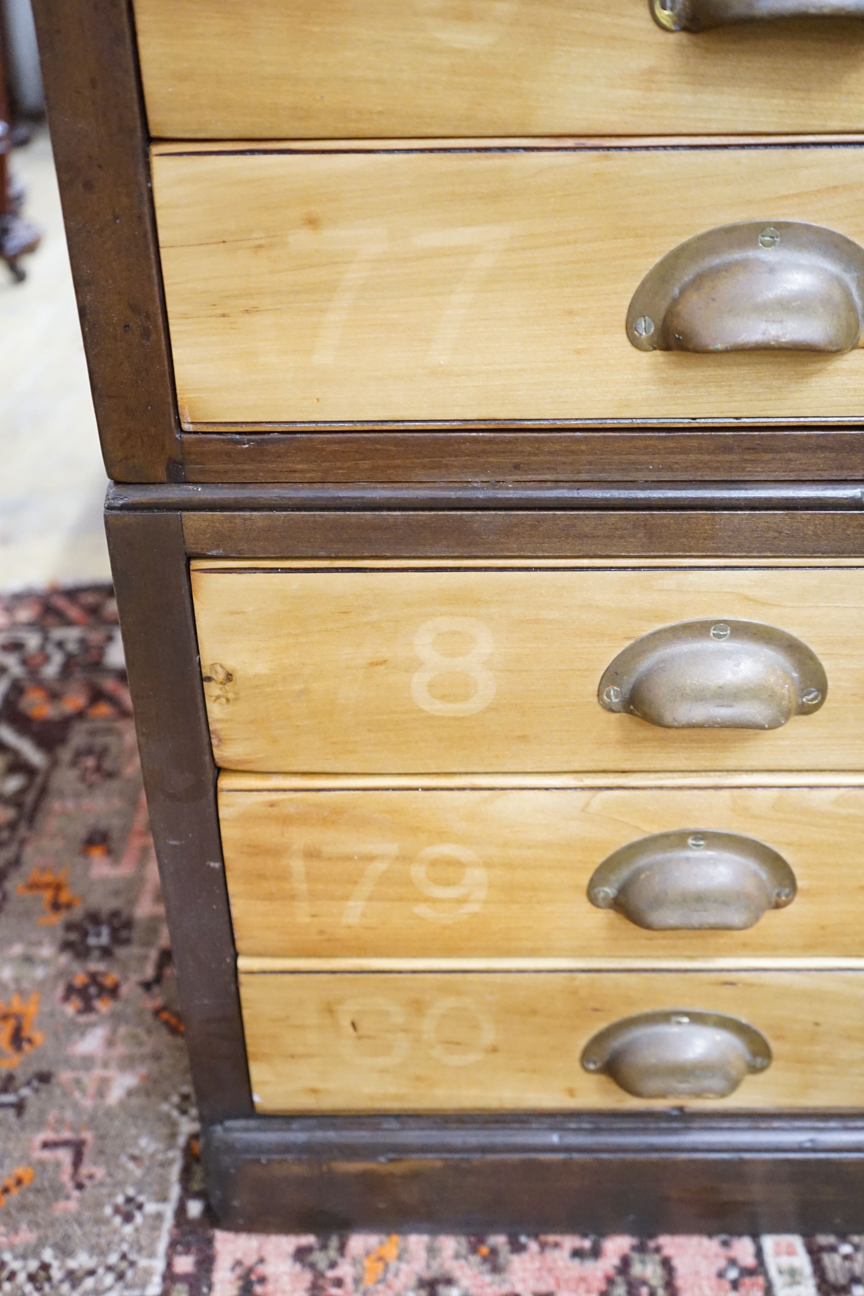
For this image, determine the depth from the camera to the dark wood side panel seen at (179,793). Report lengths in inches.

The depth is 32.2 in.

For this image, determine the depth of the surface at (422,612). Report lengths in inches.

The depth is 30.3 in.

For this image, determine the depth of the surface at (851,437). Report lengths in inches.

The depth is 28.8 in.

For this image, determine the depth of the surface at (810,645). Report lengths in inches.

The depth is 30.4 in.

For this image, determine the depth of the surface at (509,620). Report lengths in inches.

The depth is 30.3 in.

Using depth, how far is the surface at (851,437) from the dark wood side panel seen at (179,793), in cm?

Estimated: 34.1 cm.

